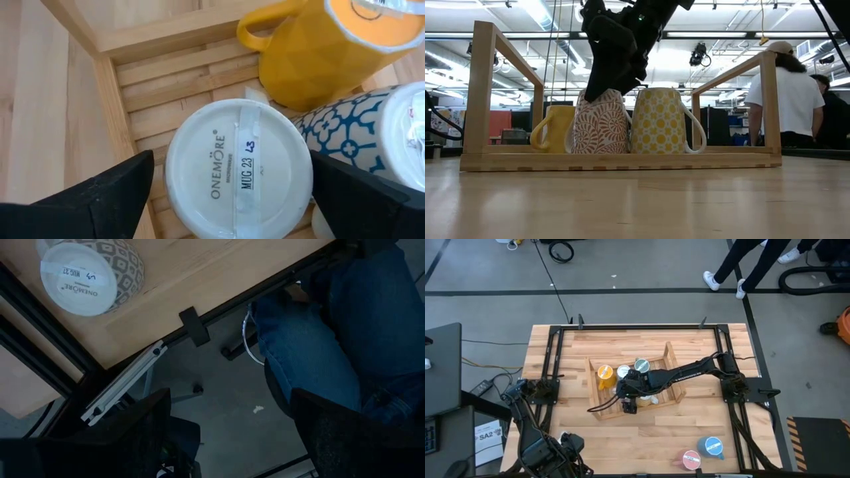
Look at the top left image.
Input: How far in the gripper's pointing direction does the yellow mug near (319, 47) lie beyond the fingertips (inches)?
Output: 2.1 inches
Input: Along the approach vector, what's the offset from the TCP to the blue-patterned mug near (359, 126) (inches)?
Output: 0.4 inches
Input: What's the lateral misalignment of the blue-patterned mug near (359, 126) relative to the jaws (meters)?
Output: right: 0.067 meters
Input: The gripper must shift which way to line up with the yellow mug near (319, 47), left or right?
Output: right
